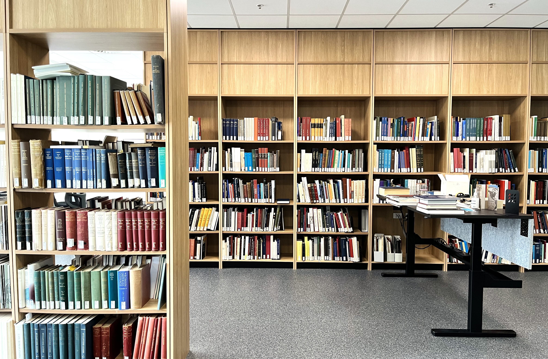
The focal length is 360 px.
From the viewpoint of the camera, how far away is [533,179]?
454 cm

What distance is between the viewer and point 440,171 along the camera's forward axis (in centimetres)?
446

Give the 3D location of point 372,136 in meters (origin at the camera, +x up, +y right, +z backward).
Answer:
(0.52, 1.17, -4.32)

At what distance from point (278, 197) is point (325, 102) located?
1392 mm

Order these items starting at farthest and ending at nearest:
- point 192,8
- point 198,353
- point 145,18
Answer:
point 192,8
point 198,353
point 145,18

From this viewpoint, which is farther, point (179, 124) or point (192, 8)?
point (192, 8)

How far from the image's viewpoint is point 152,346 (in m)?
2.16

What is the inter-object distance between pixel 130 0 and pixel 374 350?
2730mm

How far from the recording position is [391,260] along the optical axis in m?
4.46

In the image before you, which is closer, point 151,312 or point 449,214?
point 151,312

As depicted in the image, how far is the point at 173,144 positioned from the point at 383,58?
3.19 metres

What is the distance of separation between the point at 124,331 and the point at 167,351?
28cm

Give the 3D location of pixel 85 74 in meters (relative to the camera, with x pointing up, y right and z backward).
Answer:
(0.60, -1.08, -2.07)

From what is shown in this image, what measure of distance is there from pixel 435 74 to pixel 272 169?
7.42 ft

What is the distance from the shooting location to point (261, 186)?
4.45m

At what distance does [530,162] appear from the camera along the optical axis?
169 inches

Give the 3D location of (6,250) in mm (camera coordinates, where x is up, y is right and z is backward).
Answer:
(-414, -1560, -2104)

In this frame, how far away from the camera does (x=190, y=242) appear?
454cm

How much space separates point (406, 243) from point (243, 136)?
7.92 ft

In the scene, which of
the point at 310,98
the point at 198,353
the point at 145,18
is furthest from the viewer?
the point at 310,98

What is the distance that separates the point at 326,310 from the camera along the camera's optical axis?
10.7ft

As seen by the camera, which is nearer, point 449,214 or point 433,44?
point 449,214

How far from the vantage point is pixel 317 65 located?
14.3 ft
